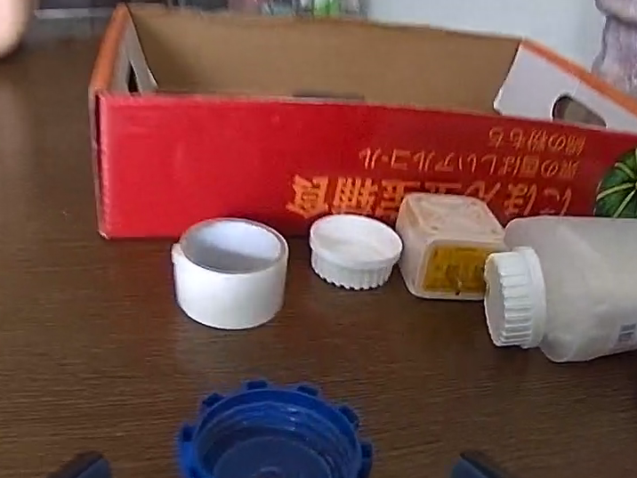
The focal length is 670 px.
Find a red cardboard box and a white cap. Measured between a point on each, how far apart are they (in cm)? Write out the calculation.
Red cardboard box: pixel (275, 122), depth ≈ 27.8 cm
White cap: pixel (512, 275), depth ≈ 24.2 cm
Gap in the image plane ≈ 11.2 cm
Depth gap = 27.8 − 24.2 = 3.6 cm
Distance = √(gap in the image plane² + depth gap²) = √(11.2² + 3.6²) = 11.8 cm
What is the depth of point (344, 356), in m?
0.25
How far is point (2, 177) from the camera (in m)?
0.35
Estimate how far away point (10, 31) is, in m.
0.52
